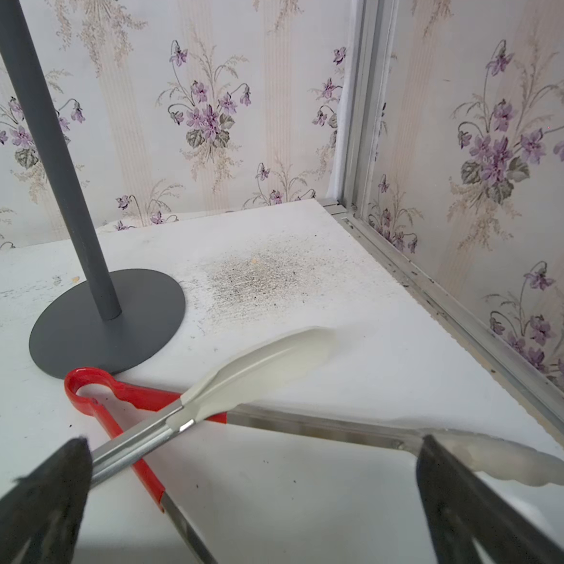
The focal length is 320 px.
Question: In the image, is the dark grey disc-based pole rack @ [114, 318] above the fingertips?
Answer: yes

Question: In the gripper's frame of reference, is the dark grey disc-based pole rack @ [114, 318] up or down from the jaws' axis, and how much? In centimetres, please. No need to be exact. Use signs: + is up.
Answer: -9

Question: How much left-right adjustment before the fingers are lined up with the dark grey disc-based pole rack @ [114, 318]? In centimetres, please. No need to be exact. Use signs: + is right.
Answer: -13

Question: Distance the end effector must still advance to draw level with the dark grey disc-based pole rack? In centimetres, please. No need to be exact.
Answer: 19

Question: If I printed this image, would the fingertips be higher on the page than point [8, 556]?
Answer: yes

